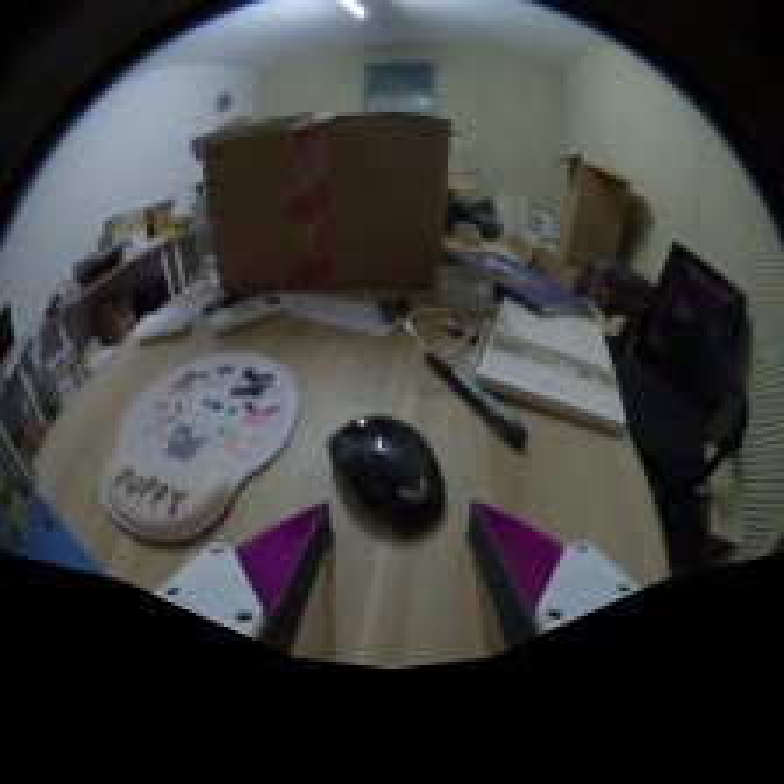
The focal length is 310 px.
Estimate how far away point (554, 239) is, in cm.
264.6
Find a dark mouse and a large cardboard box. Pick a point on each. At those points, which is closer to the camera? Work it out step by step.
Dark mouse: pixel (386, 460), depth ≈ 20.3 cm
Large cardboard box: pixel (341, 201), depth ≈ 40.7 cm
Comparison: 20.3 < 40.7
Answer: dark mouse
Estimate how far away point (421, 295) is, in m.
0.492
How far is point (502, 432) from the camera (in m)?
0.260
